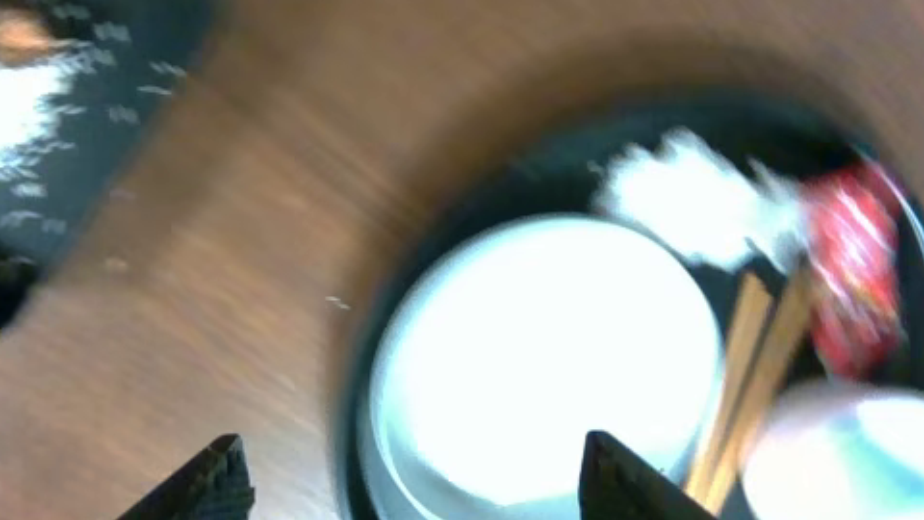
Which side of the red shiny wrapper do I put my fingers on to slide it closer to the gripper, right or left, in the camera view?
right
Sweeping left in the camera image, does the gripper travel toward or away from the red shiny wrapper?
away from
